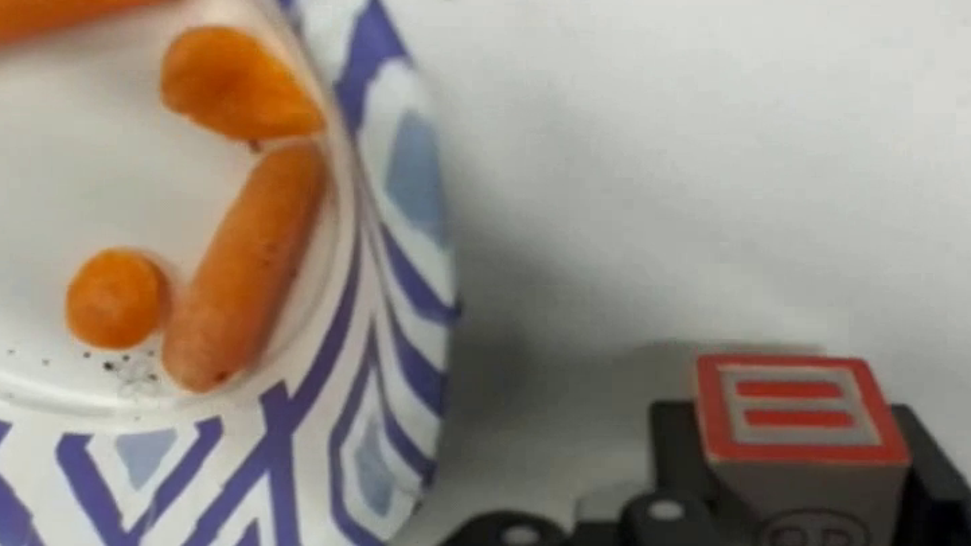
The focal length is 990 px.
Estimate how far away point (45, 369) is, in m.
0.181
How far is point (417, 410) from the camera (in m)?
0.141
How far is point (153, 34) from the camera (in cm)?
14.7
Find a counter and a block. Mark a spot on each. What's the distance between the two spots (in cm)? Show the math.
Counter: at (939, 145), depth ≈ 15.4 cm
Block: at (807, 467), depth ≈ 13.9 cm
Offset in the image plane ≈ 5.4 cm
Depth offset = 15.4 − 13.9 = 1.5 cm
Total distance = √(offset in the image plane² + depth offset²) = √(5.4² + 1.5²) = 5.6 cm
